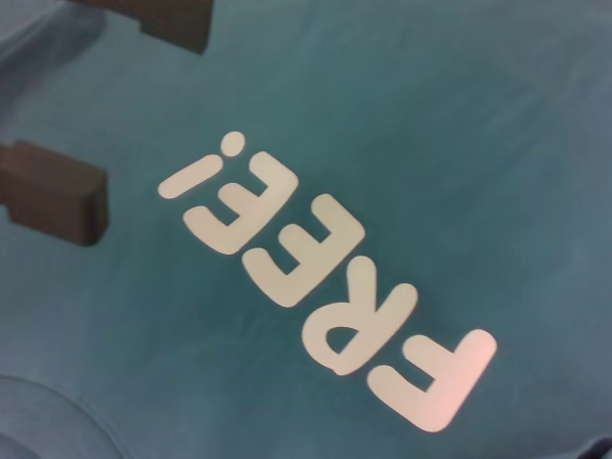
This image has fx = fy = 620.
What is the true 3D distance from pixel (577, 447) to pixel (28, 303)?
24.0 centimeters
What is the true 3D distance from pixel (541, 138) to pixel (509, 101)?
2.8 centimeters
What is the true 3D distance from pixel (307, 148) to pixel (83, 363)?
14.7 centimeters
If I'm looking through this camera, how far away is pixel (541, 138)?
30.7 centimeters
